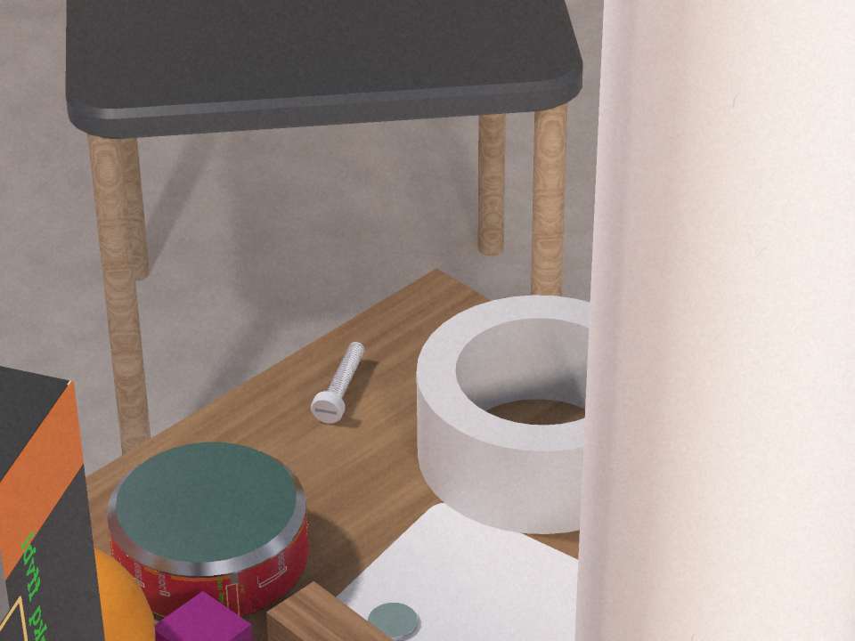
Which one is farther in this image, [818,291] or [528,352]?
[528,352]

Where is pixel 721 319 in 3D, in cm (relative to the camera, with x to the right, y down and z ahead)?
(6.5, 0.0, 55.4)

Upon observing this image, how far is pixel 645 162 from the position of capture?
0.546 m

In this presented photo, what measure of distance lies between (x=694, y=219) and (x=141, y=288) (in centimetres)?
215.0

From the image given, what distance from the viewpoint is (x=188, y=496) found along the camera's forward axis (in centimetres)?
107.9

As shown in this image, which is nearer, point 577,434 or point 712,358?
point 712,358

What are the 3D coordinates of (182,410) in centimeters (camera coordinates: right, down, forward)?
(-24.3, 9.0, 250.3)

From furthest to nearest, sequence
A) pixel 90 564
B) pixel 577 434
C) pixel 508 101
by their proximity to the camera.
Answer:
1. pixel 508 101
2. pixel 577 434
3. pixel 90 564

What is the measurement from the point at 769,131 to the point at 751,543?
0.108m

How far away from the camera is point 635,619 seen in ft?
1.998

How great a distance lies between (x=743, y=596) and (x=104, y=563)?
0.451 metres

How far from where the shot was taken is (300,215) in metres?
2.768

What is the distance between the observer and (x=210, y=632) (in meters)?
1.022

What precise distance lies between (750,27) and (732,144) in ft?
0.090

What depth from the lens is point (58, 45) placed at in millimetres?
3052

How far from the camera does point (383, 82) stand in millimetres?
2124

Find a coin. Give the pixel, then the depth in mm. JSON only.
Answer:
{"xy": [394, 620], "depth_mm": 1065}

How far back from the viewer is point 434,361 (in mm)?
1129

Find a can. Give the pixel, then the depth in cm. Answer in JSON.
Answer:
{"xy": [210, 527], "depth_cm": 106.3}
